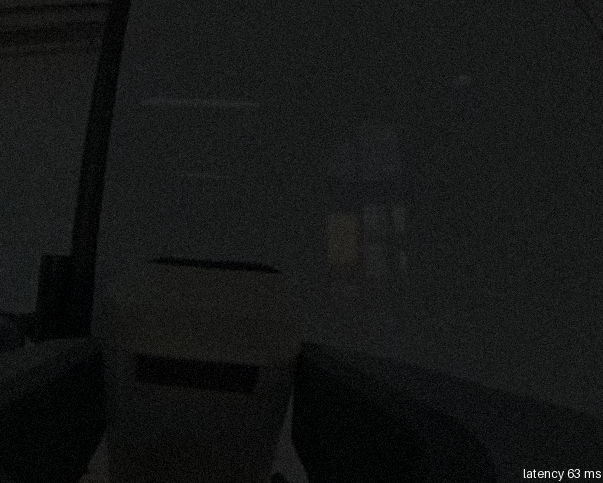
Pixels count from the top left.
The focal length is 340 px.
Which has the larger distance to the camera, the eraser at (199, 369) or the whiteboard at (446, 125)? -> whiteboard
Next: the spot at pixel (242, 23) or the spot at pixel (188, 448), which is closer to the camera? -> spot at pixel (188, 448)
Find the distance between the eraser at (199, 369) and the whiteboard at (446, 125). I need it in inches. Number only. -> 12
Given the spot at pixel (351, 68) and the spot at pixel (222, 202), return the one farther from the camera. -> spot at pixel (351, 68)
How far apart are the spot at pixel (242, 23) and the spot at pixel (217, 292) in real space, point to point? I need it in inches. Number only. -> 11
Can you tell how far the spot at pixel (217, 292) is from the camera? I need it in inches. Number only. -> 4
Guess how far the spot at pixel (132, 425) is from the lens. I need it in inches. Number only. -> 3
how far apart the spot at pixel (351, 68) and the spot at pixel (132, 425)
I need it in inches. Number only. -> 12
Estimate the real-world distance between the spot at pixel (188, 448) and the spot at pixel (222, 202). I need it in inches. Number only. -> 7
